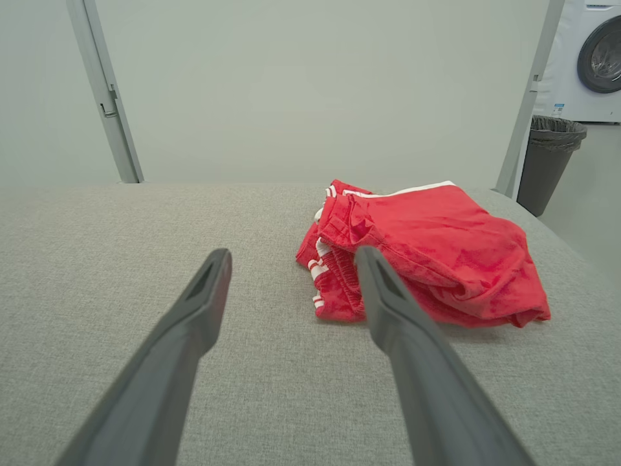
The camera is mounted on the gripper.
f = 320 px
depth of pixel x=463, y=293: 0.221 metres
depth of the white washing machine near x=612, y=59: 2.077 metres
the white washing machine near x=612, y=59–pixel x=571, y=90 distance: 0.265 metres
